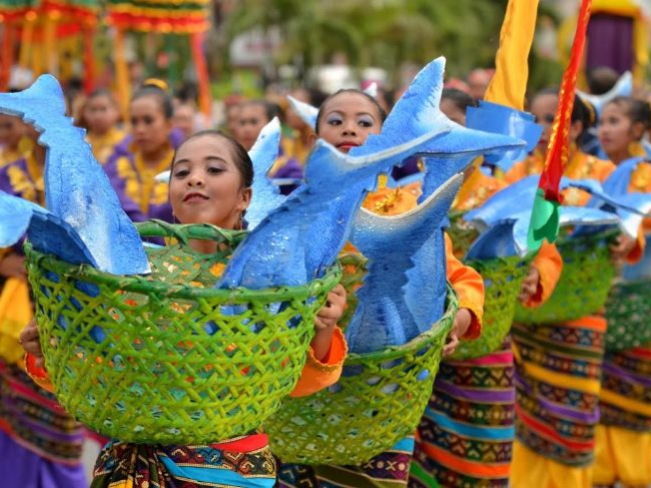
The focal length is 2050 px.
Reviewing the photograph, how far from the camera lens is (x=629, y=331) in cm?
929

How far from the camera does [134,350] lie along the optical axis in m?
3.94

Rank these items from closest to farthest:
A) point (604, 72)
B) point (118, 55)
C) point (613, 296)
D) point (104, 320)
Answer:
1. point (104, 320)
2. point (613, 296)
3. point (604, 72)
4. point (118, 55)

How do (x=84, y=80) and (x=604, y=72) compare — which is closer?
(x=604, y=72)

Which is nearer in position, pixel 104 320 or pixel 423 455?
pixel 104 320

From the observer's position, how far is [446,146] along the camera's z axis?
5.06 meters

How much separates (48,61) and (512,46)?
702 inches

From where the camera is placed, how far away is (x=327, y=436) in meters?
5.08

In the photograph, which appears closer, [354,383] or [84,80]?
[354,383]

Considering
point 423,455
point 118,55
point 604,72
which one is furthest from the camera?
point 118,55

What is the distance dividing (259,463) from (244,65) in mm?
44550

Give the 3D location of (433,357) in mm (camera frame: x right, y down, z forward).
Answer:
(278, 292, 5259)

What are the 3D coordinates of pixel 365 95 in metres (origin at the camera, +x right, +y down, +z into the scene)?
(0.12, -0.46, 6.31)

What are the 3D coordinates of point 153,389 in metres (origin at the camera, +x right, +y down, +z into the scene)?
(-0.34, 0.28, 4.01)

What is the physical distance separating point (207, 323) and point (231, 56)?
127ft

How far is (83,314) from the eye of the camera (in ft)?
13.0

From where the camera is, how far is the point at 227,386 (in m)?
4.06

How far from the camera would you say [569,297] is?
782cm

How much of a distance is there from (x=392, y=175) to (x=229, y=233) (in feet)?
14.7

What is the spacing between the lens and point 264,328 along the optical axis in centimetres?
408

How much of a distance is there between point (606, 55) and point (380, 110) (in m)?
19.9

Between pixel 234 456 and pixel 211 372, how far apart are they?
550 millimetres

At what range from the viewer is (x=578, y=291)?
7778mm
